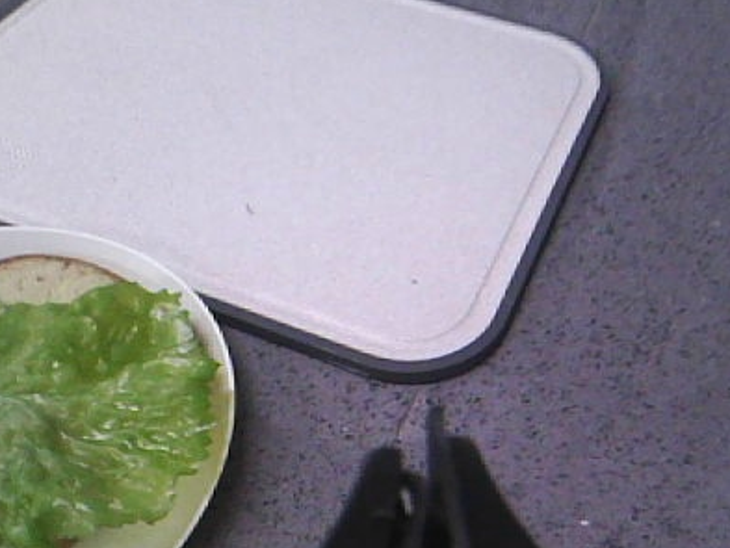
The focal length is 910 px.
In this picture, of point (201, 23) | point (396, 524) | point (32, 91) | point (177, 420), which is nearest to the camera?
point (396, 524)

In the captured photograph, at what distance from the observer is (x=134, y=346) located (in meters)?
0.319

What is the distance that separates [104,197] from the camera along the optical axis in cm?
41.1

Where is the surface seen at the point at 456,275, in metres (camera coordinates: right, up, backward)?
(0.038, -0.001, -0.382)

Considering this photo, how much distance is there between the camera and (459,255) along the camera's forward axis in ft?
1.282

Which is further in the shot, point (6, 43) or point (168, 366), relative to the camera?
point (6, 43)

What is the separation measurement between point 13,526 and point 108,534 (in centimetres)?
5.1

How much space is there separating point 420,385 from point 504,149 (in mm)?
142

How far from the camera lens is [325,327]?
14.27 inches

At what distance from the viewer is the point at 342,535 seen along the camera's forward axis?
9.0 centimetres

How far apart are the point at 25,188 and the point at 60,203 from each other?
19 millimetres

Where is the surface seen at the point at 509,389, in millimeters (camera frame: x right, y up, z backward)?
(56, -45, -352)

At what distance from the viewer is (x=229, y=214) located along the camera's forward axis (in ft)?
1.329

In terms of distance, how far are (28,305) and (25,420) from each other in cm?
7.5

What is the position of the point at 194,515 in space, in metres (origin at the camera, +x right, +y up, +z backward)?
(-0.054, -0.077, -0.295)

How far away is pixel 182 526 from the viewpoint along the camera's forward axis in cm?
29.6

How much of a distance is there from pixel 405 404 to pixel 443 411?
14 mm

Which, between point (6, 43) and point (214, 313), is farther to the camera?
point (6, 43)

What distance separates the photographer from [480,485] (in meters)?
0.099

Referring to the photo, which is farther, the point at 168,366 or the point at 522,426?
the point at 522,426

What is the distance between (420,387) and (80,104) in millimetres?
227

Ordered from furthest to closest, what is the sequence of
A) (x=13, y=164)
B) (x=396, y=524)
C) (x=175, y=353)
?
1. (x=13, y=164)
2. (x=175, y=353)
3. (x=396, y=524)

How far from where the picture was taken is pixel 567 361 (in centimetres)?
36.2
